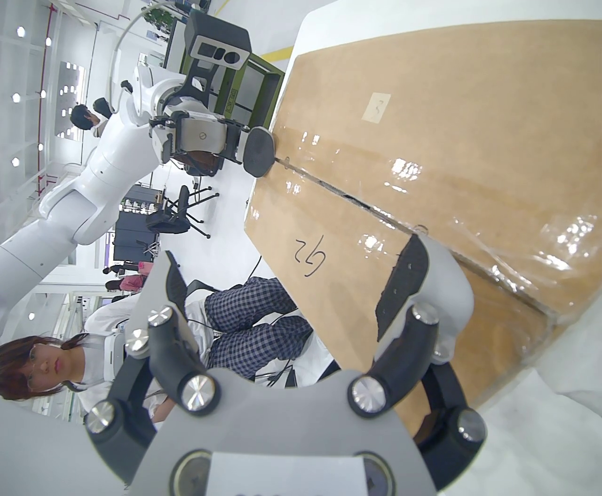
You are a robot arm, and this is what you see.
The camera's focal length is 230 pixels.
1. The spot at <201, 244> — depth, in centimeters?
315.1 centimeters
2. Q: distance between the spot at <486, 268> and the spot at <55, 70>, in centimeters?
754.6 centimeters
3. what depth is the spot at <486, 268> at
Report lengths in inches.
4.1 inches
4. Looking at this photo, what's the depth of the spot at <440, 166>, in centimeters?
12.4 centimeters
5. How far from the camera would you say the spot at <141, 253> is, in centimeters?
458.3 centimeters
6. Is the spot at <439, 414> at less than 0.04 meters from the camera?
no
